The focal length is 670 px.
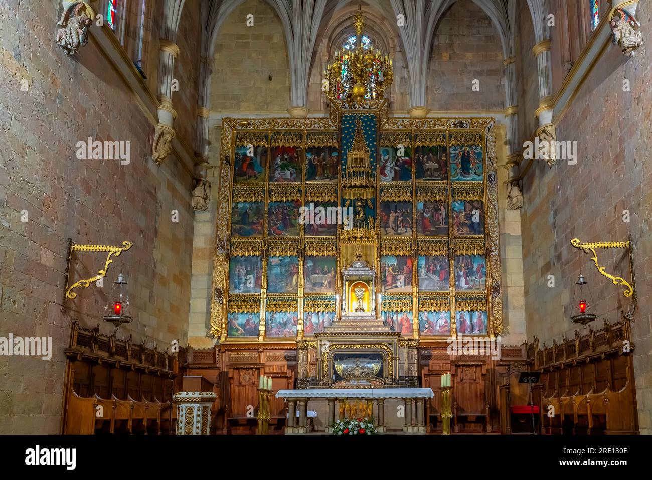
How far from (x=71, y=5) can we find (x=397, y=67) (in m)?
11.8

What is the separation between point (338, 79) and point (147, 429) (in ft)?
31.1

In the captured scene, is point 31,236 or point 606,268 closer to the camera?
point 31,236

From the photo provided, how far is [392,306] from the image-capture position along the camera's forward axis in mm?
18500

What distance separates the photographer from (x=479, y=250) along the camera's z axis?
1884 cm

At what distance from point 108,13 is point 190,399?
337 inches

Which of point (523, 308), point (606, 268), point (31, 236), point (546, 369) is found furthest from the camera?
point (523, 308)

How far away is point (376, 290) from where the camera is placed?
18.2 m

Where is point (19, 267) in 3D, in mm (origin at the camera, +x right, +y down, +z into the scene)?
(-4428, 398, 9625)

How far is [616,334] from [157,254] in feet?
33.7

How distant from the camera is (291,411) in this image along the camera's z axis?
14.0m

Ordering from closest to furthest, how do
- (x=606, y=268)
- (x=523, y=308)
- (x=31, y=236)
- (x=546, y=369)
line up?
(x=31, y=236) → (x=606, y=268) → (x=546, y=369) → (x=523, y=308)

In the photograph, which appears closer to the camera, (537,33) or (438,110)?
(537,33)

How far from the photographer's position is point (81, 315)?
458 inches

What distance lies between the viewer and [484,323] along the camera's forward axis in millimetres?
18375

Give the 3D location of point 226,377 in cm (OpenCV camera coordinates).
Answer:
(-270, 374, 1808)

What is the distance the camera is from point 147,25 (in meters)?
15.8

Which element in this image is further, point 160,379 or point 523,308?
point 523,308

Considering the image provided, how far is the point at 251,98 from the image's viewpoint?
810 inches

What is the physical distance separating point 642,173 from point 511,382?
8147mm

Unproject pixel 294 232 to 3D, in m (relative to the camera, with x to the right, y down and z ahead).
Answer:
(-0.90, -0.20, 19.22)

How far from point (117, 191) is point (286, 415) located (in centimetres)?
641

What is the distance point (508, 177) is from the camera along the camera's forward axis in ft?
64.1
